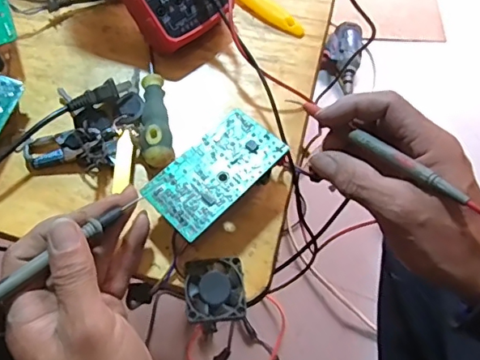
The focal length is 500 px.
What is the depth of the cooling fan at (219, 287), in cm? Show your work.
Edges: (215, 258), (215, 324)
True size ≈ 4.5 cm
Size in the image = 324 - 258 = 66 px
Distance from the camera = focal length × true size / size in the image = 500 × 4.5 / 66 = 34.1 cm
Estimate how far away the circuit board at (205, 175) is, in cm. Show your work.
Edges: (164, 218), (262, 126)
True size ≈ 9.7 cm
Size in the image = √((262 - 164)² + (218 - 126)²) = 134 px
Distance from the camera = focal length × true size / size in the image = 500 × 9.7 / 134 = 36.2 cm
